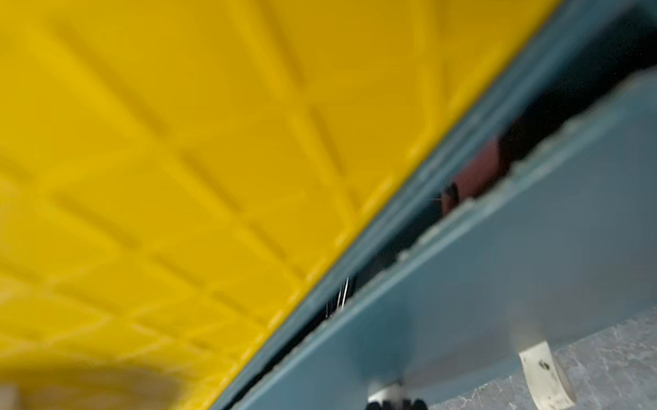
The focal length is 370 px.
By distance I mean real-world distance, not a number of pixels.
Going straight from pixel (x=584, y=372) to pixel (x=34, y=209) covers 19.1 cm.
In camera coordinates, pixel (x=211, y=272) has a depth of 4.9 cm.
Measured from the camera, pixel (x=622, y=353) is 13.5 cm away.
As for pixel (x=34, y=209) and pixel (x=584, y=372), the farther away is pixel (x=584, y=372).
The z-distance from the camera to pixel (x=141, y=361) is 6.0 cm.
